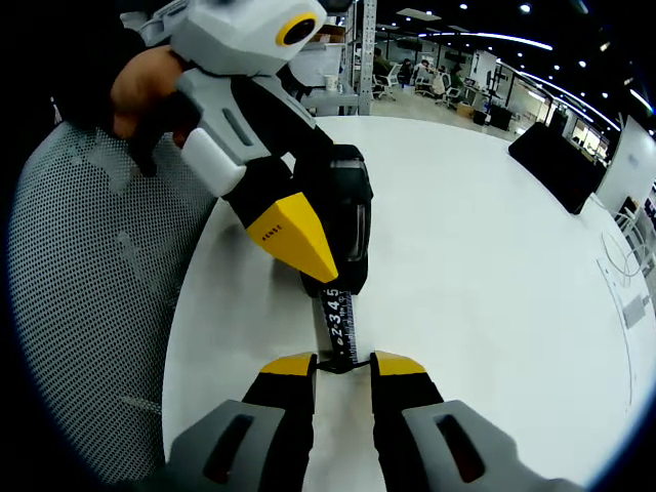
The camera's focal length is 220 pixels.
Operator: depth from camera for the spot at pixel <455, 153>
Give it in m.
Robot: 0.309 metres.
Operator: am i right that the spot at pixel <465, 165> is further from camera than the spot at pixel <245, 255>
Robot: Yes.
Operator: Distance of the spot at pixel <408, 95> from camera < 1.6 metres?
Robot: No.
Operator: Guess how far the spot at pixel <233, 104> is from the lens. Give it in m.
Robot: 0.087 metres.
Operator: What's the depth to the spot at pixel <493, 375>? Give it in m.
Robot: 0.104 metres.
Operator: How far off is the spot at pixel <362, 427> from whoever took this picture? Give it in m.
Robot: 0.094 metres.
